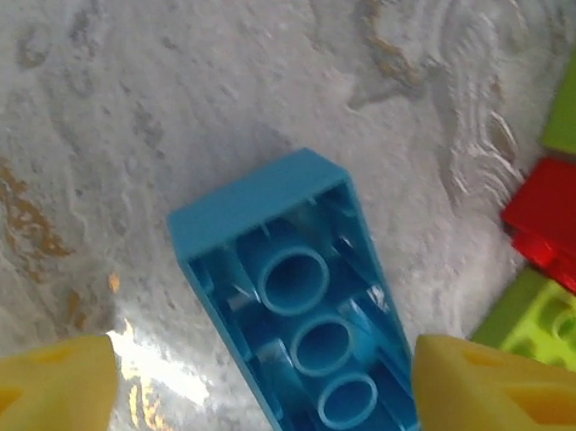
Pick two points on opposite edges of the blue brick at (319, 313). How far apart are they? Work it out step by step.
True size ~ 3.2 cm
Edges: (234, 356), (385, 281)
Size in pixels = sqrt((385 - 234)**2 + (356 - 281)**2) = 169 px
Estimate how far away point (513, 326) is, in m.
0.12
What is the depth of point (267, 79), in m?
0.10
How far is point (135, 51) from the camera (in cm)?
8.7
